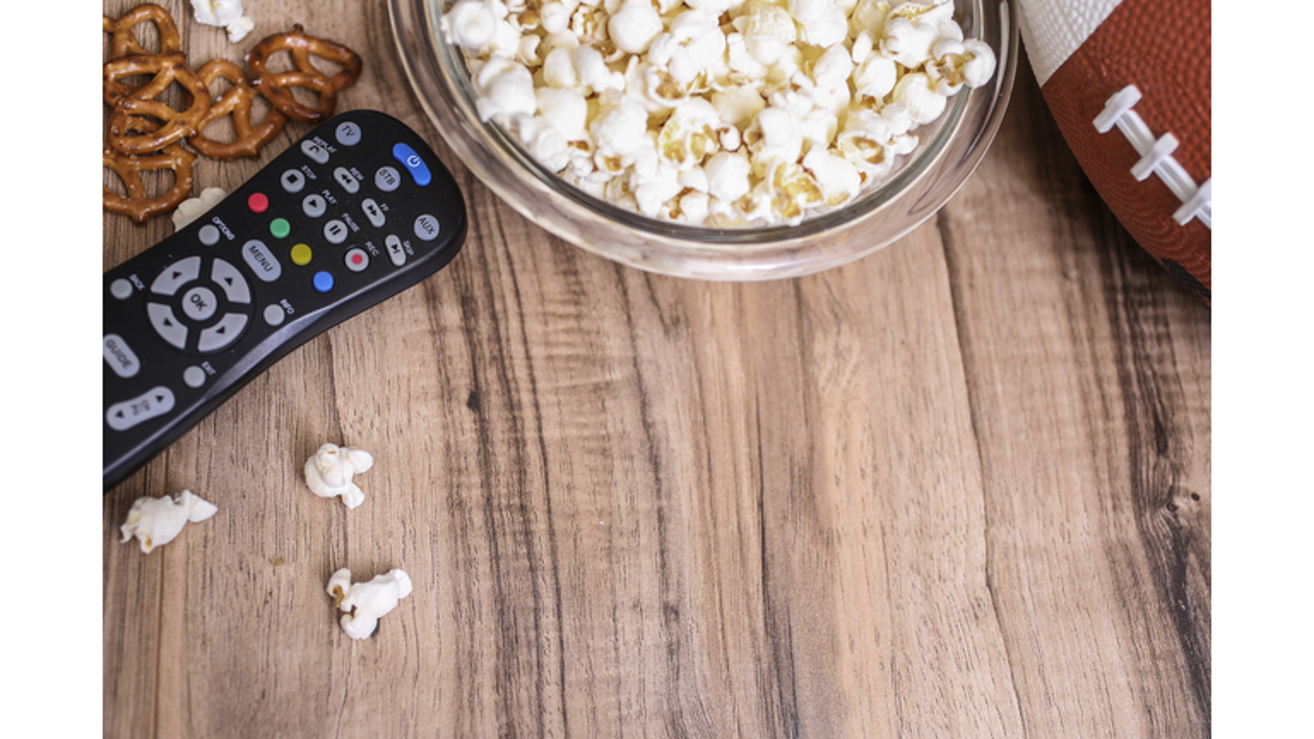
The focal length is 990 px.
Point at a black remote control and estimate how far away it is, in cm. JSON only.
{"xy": [267, 274], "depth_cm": 34.4}
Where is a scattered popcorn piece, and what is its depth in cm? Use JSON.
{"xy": [163, 519], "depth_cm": 34.0}
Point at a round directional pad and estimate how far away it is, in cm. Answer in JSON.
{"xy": [201, 305], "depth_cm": 33.6}
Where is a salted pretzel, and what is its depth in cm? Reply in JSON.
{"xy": [303, 74], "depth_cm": 37.1}
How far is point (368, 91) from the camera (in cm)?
38.2
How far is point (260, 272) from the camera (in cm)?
34.4
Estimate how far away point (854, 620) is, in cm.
37.9
